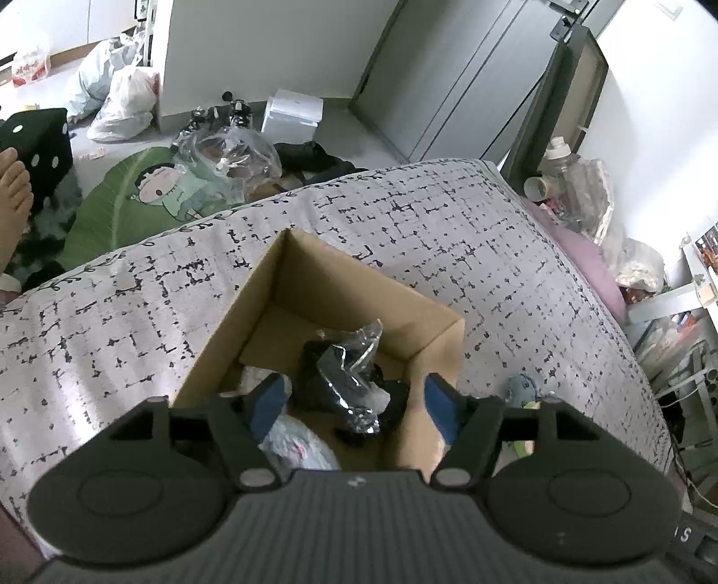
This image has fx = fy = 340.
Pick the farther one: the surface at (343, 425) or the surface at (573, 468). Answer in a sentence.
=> It's the surface at (343, 425).
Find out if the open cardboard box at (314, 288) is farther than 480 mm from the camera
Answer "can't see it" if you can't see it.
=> No.
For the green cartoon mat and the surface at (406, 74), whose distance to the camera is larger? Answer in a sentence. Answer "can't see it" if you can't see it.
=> The surface at (406, 74) is further away.
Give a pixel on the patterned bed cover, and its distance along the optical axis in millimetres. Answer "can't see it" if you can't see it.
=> (449, 234), 430 mm
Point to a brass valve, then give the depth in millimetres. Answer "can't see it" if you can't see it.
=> can't see it
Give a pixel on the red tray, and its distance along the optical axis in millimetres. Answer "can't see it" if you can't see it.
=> can't see it
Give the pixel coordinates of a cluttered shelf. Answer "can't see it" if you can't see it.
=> (570, 180)
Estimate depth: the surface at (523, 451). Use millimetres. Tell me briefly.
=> Looks like 284 mm.
